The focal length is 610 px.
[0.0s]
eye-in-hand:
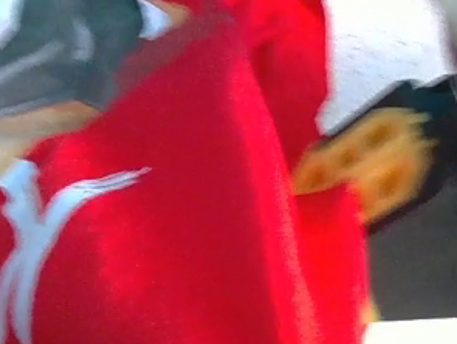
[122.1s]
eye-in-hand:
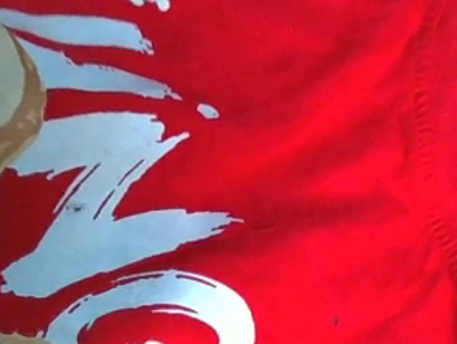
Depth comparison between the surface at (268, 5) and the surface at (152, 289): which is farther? That's the surface at (268, 5).
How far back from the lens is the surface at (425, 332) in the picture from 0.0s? 330 millimeters from the camera.
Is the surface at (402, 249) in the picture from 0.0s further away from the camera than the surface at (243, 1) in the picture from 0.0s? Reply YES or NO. NO
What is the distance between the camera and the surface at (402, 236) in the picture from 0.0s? Somewhere near 154 millimeters.
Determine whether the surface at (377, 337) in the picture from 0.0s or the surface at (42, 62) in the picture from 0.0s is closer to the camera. The surface at (42, 62) in the picture from 0.0s, I think.
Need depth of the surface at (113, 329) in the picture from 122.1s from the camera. It's roughly 146 millimeters from the lens.
